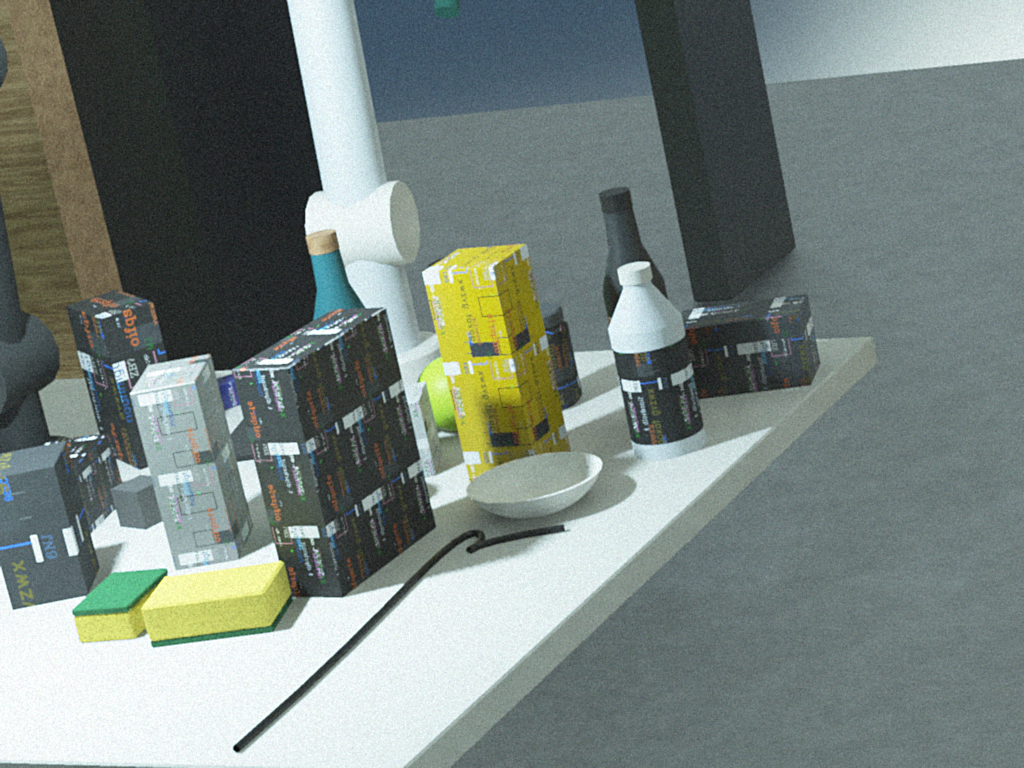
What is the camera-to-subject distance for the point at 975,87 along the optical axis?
7064 millimetres

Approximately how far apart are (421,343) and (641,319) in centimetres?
50.9

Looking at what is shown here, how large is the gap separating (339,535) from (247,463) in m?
0.462

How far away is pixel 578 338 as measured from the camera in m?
5.711

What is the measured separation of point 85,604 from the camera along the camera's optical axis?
2.614 metres

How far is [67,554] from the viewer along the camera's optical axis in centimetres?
272.4

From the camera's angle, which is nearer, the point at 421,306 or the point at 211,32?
the point at 211,32

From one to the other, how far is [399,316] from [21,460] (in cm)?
55.7

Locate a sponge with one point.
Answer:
[217, 604]

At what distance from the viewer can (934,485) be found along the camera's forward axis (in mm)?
4526

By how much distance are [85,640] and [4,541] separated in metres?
0.162

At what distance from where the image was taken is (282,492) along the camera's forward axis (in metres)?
2.579

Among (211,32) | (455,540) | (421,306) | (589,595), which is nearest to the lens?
(589,595)

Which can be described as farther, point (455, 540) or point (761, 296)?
point (761, 296)

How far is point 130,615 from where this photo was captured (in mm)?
2591

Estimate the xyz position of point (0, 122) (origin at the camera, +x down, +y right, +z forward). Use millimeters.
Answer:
(-384, -750, 4398)

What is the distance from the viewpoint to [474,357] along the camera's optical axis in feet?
9.058

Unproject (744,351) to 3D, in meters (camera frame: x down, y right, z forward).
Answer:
(-0.031, 0.224, 2.890)
